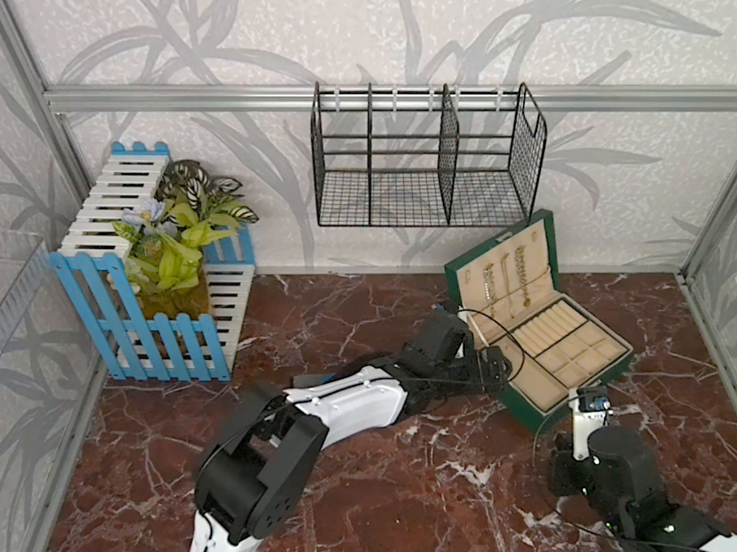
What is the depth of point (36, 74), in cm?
91.5
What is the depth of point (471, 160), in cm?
108.7
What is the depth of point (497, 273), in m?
1.034
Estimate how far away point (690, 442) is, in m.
0.986
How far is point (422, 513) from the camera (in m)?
0.911
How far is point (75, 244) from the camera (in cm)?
90.4
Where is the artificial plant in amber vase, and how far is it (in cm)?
(168, 241), 89.9 cm
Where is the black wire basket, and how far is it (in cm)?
(384, 157), 107.8 cm
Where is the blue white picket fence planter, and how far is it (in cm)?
(91, 268), 86.7 cm
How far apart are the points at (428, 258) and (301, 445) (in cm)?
76.3
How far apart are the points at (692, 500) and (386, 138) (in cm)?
77.5
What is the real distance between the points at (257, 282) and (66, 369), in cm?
38.2
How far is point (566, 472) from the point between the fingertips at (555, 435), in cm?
10.4
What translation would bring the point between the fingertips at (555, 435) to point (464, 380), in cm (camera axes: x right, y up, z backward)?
-12.9, 7.7, -2.2
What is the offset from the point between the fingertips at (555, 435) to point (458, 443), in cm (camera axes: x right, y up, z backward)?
-12.4, -3.8, -12.4
